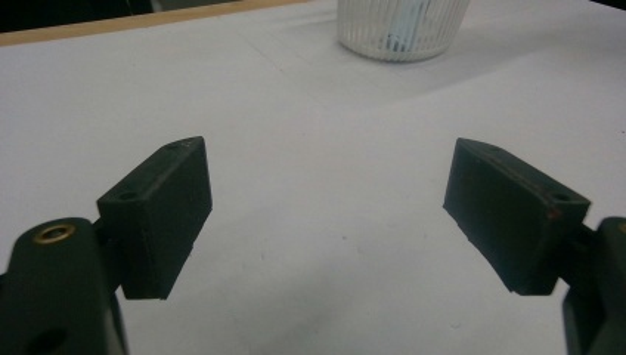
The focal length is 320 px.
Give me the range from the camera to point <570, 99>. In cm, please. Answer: About 27.5 cm.
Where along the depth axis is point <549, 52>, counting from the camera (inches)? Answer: About 13.6 in.
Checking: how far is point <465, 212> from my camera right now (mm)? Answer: About 97 mm.
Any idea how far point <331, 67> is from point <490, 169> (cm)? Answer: About 22.9 cm.
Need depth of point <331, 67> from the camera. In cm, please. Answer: About 29.2 cm.
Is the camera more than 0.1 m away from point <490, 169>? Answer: No.
